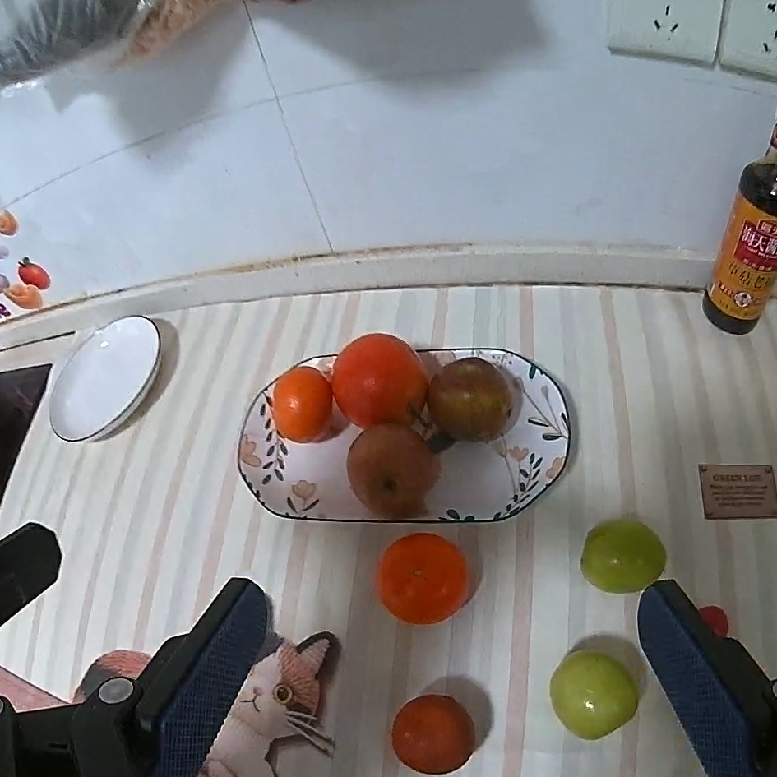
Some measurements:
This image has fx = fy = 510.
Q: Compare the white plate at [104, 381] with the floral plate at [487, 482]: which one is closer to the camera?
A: The floral plate
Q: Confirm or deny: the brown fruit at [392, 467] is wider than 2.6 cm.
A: Yes
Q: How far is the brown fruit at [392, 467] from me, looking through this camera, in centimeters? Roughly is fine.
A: 34 cm
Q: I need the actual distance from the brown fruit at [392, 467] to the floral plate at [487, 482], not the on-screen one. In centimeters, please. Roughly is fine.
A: 9 cm
